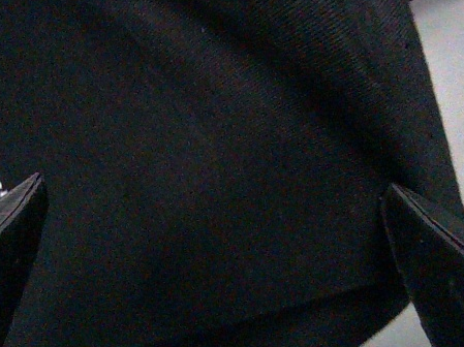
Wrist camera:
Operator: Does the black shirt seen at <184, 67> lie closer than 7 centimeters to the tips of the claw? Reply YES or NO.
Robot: YES
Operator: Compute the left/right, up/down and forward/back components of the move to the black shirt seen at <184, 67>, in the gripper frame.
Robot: left 0.6 centimeters, up 2.8 centimeters, forward 1.8 centimeters
